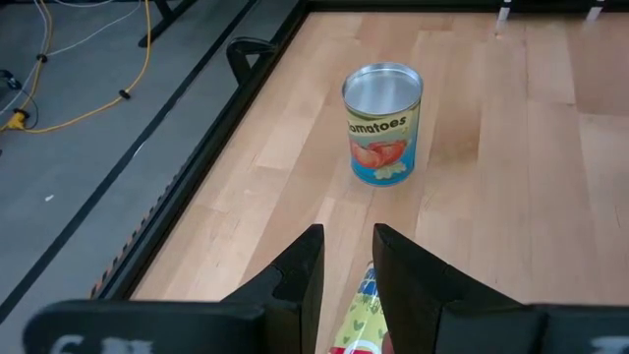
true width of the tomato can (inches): 2.4
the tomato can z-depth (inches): 10.2
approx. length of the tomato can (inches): 4.7
